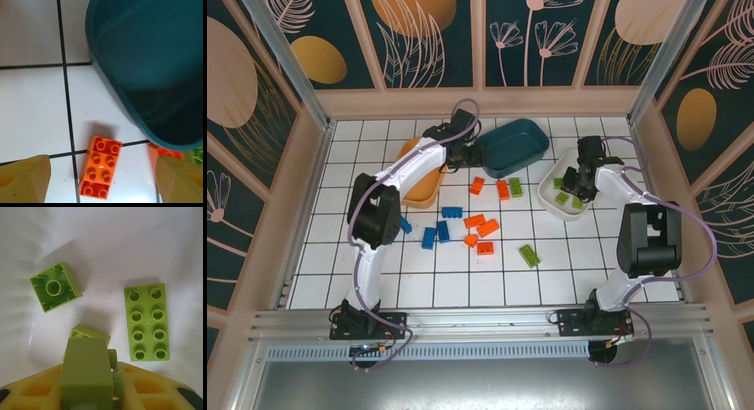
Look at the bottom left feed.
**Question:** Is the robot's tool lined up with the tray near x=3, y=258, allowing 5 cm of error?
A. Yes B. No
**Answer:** B

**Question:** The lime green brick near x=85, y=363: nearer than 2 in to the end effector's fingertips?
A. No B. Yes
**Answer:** B

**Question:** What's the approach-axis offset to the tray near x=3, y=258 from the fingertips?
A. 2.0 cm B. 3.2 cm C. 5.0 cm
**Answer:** C

